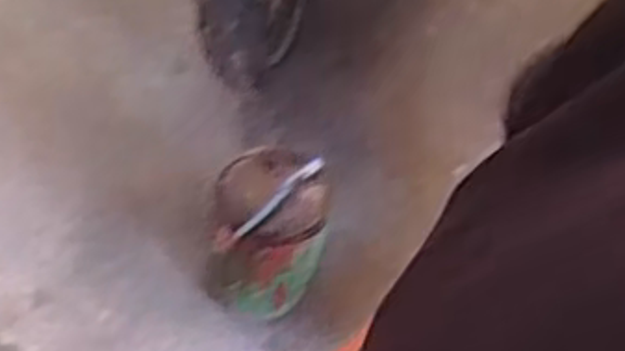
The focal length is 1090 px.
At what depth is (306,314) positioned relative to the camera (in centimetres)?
169.8

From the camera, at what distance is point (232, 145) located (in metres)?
2.041

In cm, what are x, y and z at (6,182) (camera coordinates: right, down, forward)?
(-48.7, 1.1, 172.6)

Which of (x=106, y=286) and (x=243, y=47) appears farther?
(x=243, y=47)

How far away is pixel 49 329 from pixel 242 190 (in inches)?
13.97

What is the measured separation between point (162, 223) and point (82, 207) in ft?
0.449

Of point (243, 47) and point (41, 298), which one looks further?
point (243, 47)

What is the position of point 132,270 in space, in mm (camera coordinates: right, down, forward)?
(-278, 146, 1679)

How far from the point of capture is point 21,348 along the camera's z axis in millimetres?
1577

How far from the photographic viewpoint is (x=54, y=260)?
166.6 centimetres

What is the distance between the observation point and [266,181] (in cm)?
161.0

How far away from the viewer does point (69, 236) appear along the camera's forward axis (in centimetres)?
169.0

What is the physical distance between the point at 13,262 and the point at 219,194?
34.7 centimetres

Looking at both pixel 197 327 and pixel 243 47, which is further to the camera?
pixel 243 47

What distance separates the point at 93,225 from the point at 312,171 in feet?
1.192

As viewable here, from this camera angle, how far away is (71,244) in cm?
168.5

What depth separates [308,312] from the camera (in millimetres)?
1700

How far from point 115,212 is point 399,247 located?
18.26 inches

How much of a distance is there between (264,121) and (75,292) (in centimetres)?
58.5

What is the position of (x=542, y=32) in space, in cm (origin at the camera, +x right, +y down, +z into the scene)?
(55.6, -34.4, 269.7)

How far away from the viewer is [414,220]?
1813 millimetres
